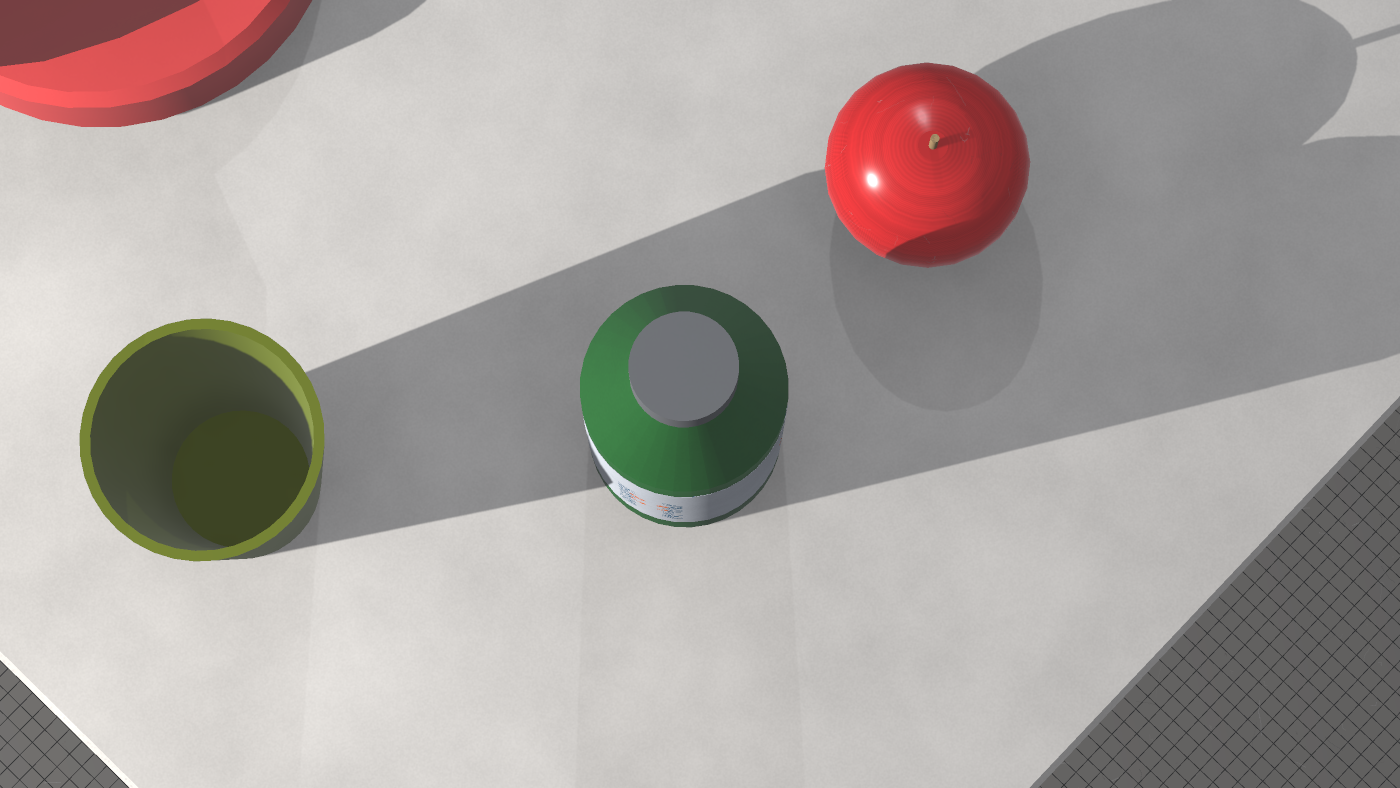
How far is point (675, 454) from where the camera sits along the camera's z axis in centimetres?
104.6

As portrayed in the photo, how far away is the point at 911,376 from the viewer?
3.794 feet

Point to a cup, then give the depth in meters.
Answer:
(204, 442), 1.149 meters

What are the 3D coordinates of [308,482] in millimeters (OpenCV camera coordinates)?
(-109, 25, 1056)

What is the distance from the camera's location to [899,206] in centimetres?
111.2

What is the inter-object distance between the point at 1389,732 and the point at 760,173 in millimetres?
961

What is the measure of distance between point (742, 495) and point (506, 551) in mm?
82

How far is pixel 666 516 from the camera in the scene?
1.124 meters

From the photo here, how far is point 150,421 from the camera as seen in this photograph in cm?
111.1

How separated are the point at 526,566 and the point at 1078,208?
202mm

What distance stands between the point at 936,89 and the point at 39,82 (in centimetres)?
26.8

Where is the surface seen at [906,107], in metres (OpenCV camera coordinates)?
(0.061, -0.084, 1.113)

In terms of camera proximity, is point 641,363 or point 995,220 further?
point 995,220

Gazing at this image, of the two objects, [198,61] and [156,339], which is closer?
[156,339]

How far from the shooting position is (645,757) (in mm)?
1140

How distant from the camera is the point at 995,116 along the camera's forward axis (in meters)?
1.118

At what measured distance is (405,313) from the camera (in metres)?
1.159
